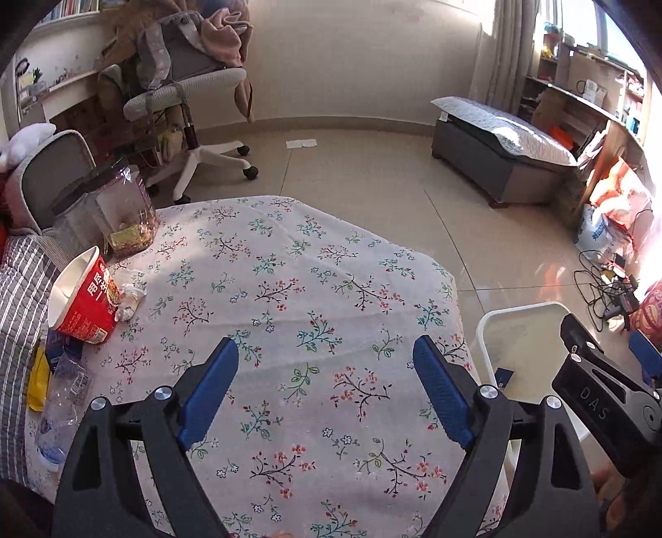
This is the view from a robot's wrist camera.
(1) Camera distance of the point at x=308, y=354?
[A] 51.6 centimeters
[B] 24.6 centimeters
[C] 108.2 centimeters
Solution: B
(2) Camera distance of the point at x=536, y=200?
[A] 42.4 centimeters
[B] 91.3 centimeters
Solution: B
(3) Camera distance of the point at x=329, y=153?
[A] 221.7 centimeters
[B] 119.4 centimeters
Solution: B
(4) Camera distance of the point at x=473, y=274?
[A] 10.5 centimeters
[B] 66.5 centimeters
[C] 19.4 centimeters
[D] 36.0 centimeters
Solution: B
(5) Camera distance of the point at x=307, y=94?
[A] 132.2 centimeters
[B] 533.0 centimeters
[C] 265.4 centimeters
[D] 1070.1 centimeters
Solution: A
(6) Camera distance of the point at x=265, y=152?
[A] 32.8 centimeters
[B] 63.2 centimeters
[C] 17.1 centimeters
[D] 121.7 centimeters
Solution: D
